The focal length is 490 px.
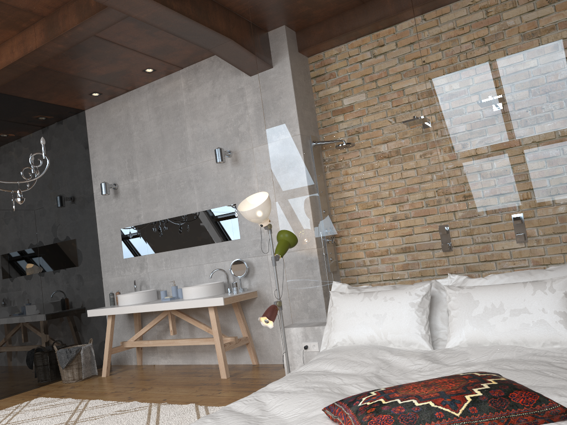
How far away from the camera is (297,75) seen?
413cm

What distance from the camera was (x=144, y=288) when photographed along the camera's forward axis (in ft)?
19.6

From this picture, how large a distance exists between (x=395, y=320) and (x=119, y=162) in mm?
4408

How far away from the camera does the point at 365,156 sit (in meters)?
3.81

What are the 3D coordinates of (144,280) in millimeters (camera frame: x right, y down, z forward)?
(-1685, 824, 5966)

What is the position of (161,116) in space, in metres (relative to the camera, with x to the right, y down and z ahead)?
(-1.44, -1.14, 5.83)

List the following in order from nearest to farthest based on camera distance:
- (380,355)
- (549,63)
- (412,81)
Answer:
(380,355) < (549,63) < (412,81)

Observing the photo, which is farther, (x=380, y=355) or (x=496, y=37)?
(x=496, y=37)

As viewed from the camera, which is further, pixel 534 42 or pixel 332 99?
pixel 332 99

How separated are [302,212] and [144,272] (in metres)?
2.73

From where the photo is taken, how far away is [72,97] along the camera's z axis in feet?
19.9

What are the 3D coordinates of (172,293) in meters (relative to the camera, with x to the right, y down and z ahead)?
(-1.24, 0.90, 5.47)

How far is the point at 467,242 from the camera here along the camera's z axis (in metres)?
3.41

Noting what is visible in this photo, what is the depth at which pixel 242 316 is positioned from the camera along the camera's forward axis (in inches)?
202

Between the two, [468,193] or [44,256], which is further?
[44,256]

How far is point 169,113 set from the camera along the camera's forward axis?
5768 millimetres

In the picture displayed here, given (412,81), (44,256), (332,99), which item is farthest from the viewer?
(44,256)

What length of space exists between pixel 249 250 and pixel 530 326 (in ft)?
9.98

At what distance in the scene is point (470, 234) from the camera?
340 cm

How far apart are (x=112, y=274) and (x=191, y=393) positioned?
8.36 ft

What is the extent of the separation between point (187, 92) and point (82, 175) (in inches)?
75.2

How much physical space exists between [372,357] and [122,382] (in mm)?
3328

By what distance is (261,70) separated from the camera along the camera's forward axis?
433 centimetres
